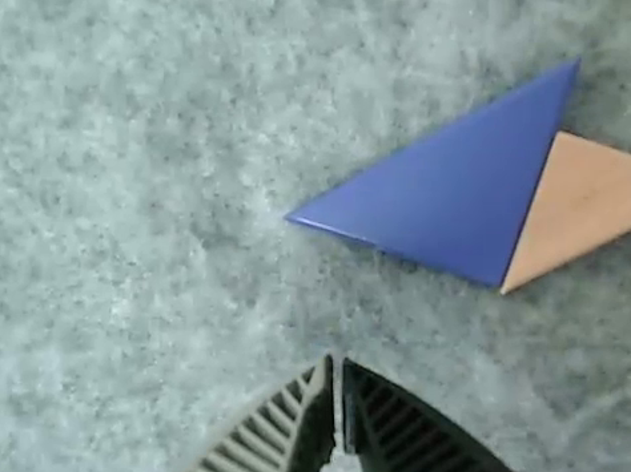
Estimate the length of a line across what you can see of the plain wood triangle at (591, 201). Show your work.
Real span ~ 2.2 cm
Edge pixels: (557, 133), (610, 239)
Span in pixels = sqrt((610 - 557)**2 + (239 - 133)**2) = 119 px
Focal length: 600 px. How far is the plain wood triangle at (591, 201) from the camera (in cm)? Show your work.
Depth = focal length * real span / span in pixels = 600 * 2.2 / 119 = 11.1 cm
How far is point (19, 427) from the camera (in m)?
0.133
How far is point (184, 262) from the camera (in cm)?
12.3
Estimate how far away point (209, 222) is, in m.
0.121
